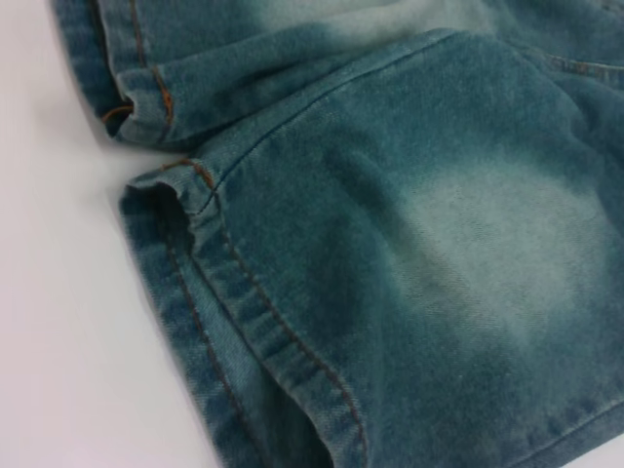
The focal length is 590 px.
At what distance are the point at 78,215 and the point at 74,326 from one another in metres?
0.04

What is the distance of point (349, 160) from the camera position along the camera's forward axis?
278 mm

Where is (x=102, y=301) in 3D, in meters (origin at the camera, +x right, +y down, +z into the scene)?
(-0.071, 0.023, 0.210)

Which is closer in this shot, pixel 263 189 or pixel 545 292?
pixel 263 189

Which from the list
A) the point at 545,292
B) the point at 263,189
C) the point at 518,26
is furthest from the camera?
the point at 518,26

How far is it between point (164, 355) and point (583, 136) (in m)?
0.29

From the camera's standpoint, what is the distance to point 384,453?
0.24m

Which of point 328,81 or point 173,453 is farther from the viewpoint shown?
point 328,81

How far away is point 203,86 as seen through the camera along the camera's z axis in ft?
0.77

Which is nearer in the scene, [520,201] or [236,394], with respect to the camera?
[236,394]

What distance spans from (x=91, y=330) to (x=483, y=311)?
0.578 feet

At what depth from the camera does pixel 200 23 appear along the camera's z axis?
10.71 inches

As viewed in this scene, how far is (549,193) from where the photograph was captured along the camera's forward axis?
34.4cm

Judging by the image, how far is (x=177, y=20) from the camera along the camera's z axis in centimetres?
26.6

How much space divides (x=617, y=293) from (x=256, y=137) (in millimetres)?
228

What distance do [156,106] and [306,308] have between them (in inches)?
3.83

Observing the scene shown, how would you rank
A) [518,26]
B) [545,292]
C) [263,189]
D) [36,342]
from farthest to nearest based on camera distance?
[518,26], [545,292], [263,189], [36,342]

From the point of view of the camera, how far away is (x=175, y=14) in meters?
0.27

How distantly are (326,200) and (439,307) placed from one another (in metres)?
0.07

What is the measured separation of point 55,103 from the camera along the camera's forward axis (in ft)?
0.75

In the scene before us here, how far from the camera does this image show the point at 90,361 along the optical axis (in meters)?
0.20

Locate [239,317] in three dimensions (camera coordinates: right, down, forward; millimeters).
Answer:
(-25, 31, 228)

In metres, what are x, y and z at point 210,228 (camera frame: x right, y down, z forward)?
(-0.037, -0.003, 0.229)
